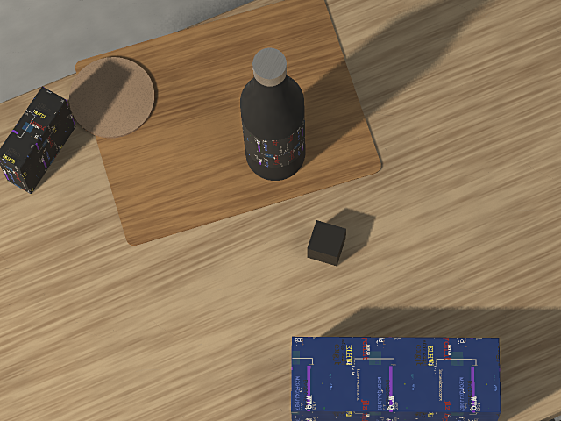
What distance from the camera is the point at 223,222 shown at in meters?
1.89

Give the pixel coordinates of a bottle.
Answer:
(273, 118)

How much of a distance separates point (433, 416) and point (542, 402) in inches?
4.77

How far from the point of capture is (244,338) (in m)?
1.85

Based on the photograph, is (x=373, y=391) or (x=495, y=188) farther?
(x=495, y=188)

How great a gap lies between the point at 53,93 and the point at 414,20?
1.245ft

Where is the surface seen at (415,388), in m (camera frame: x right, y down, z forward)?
(0.125, 0.164, 1.759)

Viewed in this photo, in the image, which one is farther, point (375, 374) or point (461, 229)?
point (461, 229)

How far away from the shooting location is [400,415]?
69.62 inches

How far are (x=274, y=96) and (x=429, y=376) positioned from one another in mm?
295

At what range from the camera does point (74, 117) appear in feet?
6.30

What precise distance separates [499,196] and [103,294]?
15.80 inches

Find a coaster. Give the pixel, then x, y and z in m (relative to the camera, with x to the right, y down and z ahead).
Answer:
(111, 97), at (-0.170, -0.114, 1.924)

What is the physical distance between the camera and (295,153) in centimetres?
184.7

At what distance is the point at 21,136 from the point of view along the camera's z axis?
183.8cm

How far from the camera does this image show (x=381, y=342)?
1773 mm

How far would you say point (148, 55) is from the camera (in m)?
1.94

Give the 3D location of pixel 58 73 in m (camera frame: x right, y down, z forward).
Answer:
(-0.321, -0.198, 2.754)
